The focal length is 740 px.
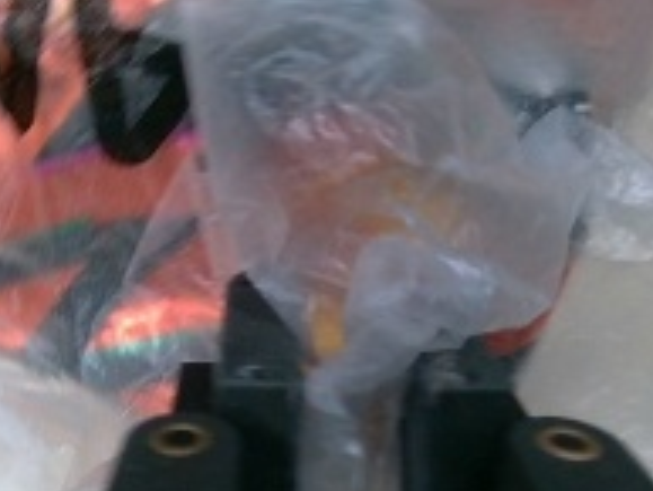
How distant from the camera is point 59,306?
0.157 metres

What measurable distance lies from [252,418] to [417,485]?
1.9 centimetres

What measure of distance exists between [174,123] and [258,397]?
10.3cm

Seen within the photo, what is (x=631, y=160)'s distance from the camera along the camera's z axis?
0.178 metres

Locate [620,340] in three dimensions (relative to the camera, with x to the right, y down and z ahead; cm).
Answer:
(6.5, 2.1, 17.1)

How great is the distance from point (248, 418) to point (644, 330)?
0.124m

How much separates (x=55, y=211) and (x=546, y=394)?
0.116 m

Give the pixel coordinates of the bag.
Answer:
(353, 198)

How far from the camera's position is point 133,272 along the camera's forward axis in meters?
0.158

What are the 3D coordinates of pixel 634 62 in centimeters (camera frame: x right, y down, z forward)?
(7.5, -4.5, 18.9)

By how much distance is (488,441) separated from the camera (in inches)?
3.09

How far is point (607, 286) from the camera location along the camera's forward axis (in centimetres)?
17.5

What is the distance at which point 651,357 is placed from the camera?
169 mm

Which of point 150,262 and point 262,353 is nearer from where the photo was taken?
point 262,353

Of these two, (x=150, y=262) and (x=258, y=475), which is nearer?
(x=258, y=475)

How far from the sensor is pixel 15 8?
16.5cm

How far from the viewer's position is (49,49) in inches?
6.48
